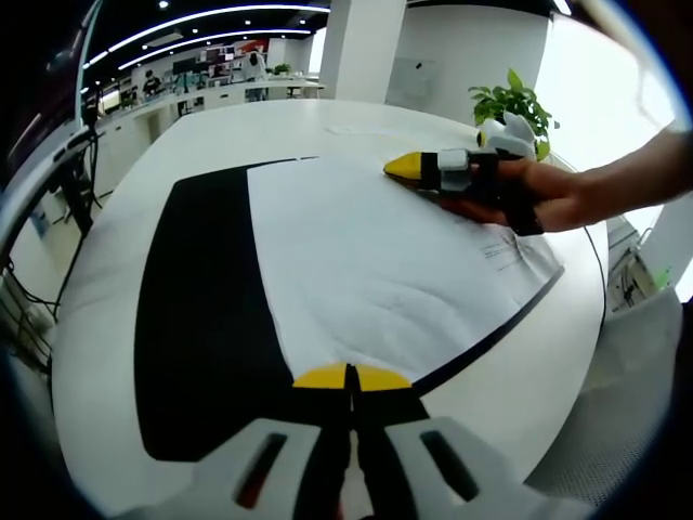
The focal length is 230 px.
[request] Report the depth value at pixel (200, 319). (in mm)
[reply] The photo places pixel (200, 319) at a depth of 125 mm.
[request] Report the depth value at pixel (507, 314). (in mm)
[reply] The photo places pixel (507, 314) at a depth of 155 mm.
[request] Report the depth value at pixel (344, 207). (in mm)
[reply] The photo places pixel (344, 207) at a depth of 226 mm.
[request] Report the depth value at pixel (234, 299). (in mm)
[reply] The photo places pixel (234, 299) at a depth of 140 mm.
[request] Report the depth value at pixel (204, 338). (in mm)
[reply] The photo places pixel (204, 338) at a depth of 117 mm.
